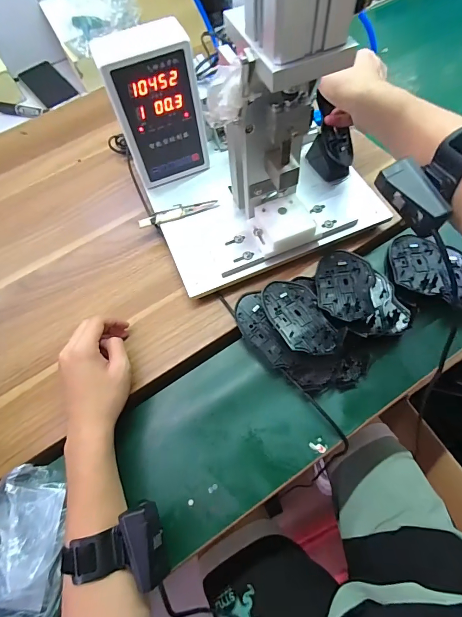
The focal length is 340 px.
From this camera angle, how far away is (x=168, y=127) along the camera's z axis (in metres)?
0.462

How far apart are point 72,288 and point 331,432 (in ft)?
1.307

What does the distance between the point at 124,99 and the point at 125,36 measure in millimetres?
67

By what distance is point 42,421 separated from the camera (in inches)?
16.15

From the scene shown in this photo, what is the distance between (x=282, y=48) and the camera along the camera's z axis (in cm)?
24.1

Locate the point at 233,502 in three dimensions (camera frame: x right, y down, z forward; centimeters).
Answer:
(0.3, 21.8, 38.2)

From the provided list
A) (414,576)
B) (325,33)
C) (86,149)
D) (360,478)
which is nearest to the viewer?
(325,33)

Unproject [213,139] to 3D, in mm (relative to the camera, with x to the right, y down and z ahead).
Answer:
(-29, -279, 564)

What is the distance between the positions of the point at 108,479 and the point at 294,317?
0.274 m

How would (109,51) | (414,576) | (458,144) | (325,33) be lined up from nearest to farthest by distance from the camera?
(325,33) → (458,144) → (109,51) → (414,576)

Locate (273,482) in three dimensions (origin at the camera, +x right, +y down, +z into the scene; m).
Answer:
(0.049, 0.200, 0.393)

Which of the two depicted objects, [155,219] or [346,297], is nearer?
[346,297]

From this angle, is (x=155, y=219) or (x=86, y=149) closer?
(x=155, y=219)

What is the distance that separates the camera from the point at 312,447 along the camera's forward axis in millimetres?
402

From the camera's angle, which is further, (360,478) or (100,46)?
(360,478)

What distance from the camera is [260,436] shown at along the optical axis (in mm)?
410

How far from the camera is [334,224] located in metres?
0.460

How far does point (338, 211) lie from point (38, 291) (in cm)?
44.3

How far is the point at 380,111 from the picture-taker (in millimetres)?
348

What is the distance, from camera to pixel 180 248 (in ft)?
1.553

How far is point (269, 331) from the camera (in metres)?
0.434

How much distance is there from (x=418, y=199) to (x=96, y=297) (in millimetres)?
408

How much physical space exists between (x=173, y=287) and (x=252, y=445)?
0.762 feet
